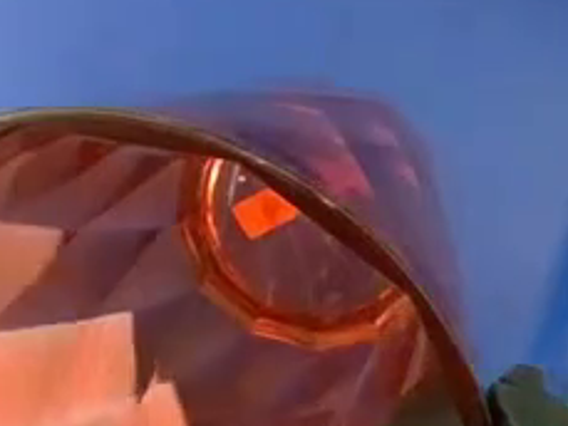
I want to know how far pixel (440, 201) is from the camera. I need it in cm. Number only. 32.0
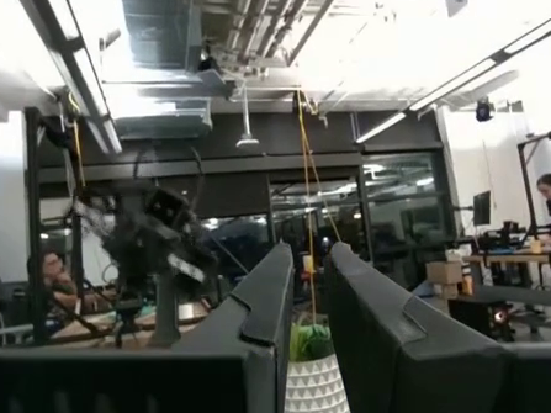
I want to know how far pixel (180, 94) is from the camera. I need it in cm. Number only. 394.2
